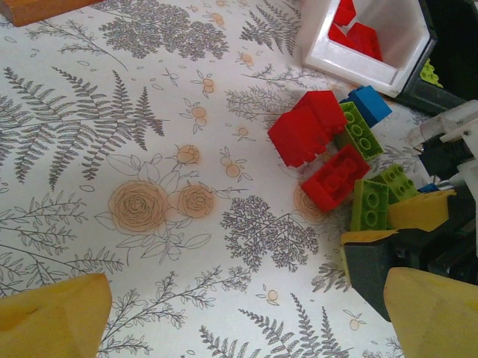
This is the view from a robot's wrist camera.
> In a top-to-bottom list of what's in the photo, would the small blue brick near x=374, y=110 be placed ahead of the red plastic lego brick near x=331, y=184?
yes
> Of the right or left border of the picture, which does the small blue brick near x=374, y=110 sit away from?
left
